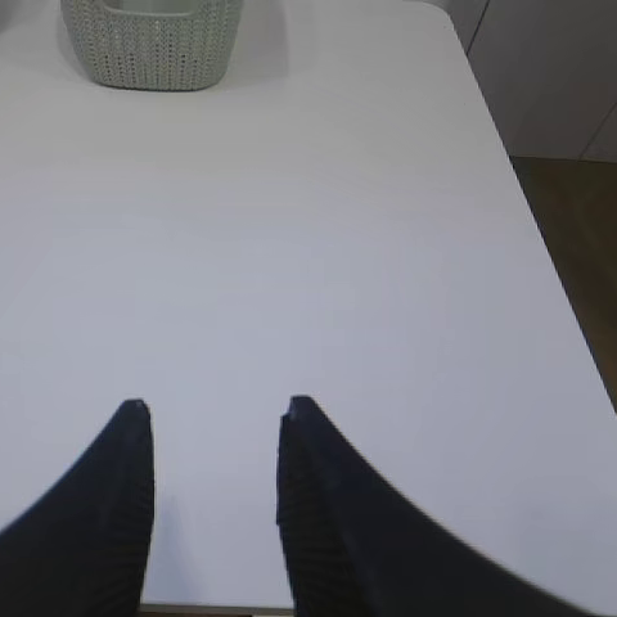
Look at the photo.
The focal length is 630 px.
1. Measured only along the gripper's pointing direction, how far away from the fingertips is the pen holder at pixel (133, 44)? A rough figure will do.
Roughly 437 millimetres ahead of the tips.
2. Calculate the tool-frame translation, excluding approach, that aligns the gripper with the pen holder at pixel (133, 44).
You'd move 55 millimetres to the left and 39 millimetres up.
